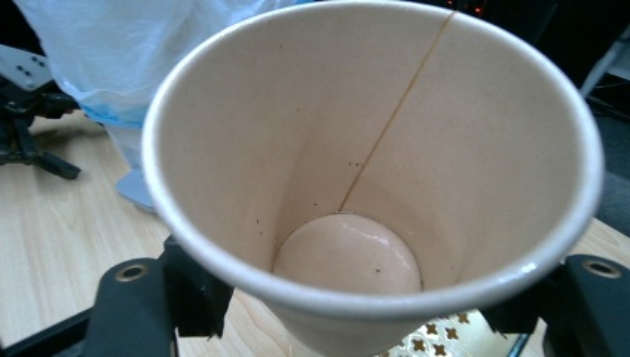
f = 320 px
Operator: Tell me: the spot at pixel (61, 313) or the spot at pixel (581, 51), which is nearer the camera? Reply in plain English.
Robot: Of the spot at pixel (61, 313) and the spot at pixel (581, 51), the camera is closer to the spot at pixel (61, 313).
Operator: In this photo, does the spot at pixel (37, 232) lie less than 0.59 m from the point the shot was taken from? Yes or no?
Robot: Yes
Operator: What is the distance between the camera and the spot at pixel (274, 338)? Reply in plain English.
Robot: From the lens, the spot at pixel (274, 338) is about 0.271 m away.
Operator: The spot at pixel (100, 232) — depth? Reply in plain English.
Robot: As far as I can tell, the spot at pixel (100, 232) is 0.336 m from the camera.
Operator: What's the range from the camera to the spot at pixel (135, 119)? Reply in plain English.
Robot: From where the picture was taken, the spot at pixel (135, 119) is about 0.263 m away.
